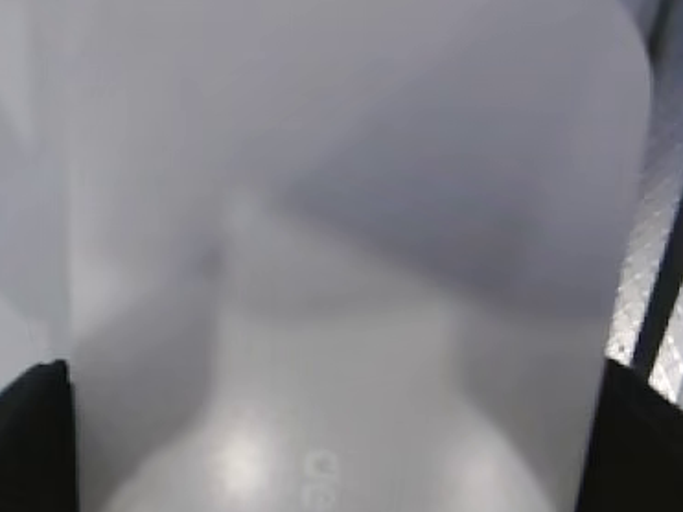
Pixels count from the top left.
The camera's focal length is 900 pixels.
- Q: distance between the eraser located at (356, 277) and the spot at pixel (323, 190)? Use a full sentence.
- The straight-line distance between the eraser located at (356, 277) and the spot at pixel (323, 190) is 1.0 cm.
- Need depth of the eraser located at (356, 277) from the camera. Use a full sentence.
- The eraser located at (356, 277) has a depth from the camera of 10.0 cm.
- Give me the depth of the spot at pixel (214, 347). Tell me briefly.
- The depth of the spot at pixel (214, 347) is 10.2 cm.
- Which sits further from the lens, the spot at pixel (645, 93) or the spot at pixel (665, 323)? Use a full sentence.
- Checking the spot at pixel (665, 323) against the spot at pixel (645, 93), the farther from the camera turns out to be the spot at pixel (665, 323).
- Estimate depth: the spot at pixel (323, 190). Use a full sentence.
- The camera's distance to the spot at pixel (323, 190) comes out to 9.7 cm.
